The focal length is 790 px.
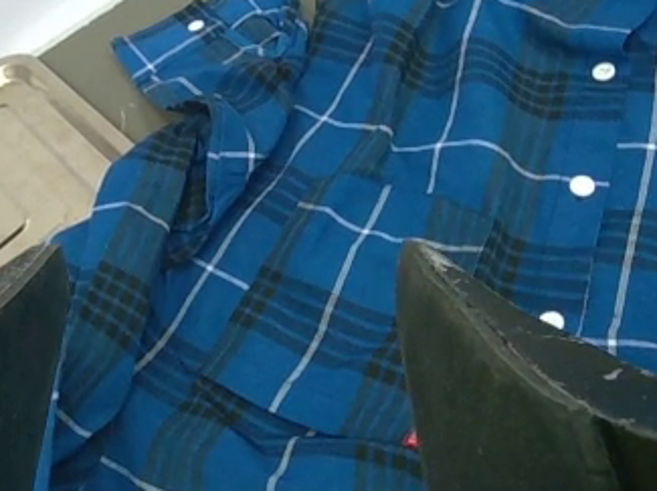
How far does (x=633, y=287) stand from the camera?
1.348ft

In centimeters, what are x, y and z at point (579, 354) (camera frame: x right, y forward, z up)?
(2.9, 9.8, -1.2)

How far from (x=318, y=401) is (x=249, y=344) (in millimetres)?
50

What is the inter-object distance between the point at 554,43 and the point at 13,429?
45.6cm

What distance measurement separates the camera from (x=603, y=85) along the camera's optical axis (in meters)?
0.483

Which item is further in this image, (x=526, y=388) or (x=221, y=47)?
(x=221, y=47)

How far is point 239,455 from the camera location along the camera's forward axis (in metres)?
0.392

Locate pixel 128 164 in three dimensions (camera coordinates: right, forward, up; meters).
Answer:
(-0.122, 0.470, 0.049)

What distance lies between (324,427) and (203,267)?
0.122 metres

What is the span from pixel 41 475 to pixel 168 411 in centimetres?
7.5

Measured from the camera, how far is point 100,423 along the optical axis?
1.313 feet

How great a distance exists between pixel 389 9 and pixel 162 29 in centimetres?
18.9

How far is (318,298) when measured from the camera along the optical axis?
0.441 m

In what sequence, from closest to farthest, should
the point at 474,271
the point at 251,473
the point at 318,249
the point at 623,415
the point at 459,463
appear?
1. the point at 623,415
2. the point at 459,463
3. the point at 251,473
4. the point at 474,271
5. the point at 318,249

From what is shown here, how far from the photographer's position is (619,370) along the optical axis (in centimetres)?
9.4

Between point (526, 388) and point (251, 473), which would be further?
point (251, 473)

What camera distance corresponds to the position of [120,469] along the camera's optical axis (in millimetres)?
407

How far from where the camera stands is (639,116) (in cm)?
46.8

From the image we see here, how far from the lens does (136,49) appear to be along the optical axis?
23.10 inches

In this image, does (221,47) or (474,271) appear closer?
(474,271)

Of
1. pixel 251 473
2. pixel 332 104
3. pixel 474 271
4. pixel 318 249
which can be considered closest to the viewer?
pixel 251 473

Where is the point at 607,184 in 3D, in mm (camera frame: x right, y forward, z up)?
(148, 446, 34)
